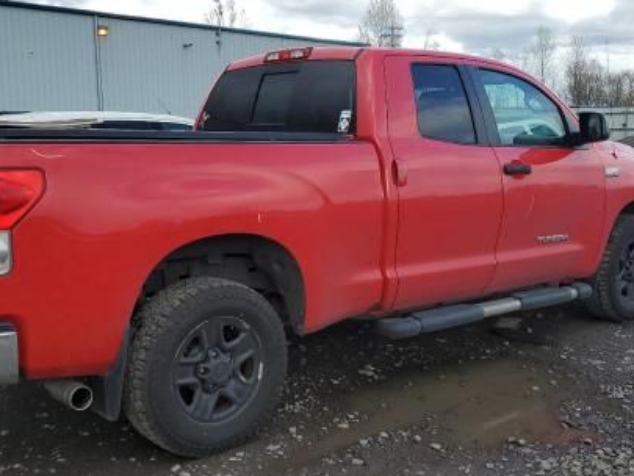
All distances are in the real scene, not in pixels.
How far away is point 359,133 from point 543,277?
188 cm

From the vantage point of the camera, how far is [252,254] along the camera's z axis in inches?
154

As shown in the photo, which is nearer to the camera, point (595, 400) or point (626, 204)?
point (595, 400)

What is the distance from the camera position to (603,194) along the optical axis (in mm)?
5645

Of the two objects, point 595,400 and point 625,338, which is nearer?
point 595,400

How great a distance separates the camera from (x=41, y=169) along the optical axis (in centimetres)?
294

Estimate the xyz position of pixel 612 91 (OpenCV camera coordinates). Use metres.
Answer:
(20.71, -10.24, 56.68)

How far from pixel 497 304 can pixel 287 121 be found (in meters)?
1.69

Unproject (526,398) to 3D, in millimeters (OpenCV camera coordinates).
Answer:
(1205, 924, 4579)

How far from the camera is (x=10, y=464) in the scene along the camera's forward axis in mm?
3611

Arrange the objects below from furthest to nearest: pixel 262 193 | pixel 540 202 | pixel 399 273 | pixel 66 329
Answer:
pixel 540 202, pixel 399 273, pixel 262 193, pixel 66 329

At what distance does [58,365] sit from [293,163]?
143 cm

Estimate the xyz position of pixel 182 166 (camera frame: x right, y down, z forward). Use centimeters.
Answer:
(-58, -30, 337)

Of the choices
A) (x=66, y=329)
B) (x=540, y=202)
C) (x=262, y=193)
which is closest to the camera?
(x=66, y=329)

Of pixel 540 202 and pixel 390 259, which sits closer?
pixel 390 259

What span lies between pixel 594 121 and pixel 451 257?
1.48m

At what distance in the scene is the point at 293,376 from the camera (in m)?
4.81

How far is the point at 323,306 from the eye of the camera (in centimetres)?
401

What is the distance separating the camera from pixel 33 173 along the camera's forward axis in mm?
2926

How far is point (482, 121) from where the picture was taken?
16.0 ft

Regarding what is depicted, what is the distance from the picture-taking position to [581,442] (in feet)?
13.0

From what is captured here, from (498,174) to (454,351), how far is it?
1301 millimetres

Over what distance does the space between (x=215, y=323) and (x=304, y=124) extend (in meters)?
1.48
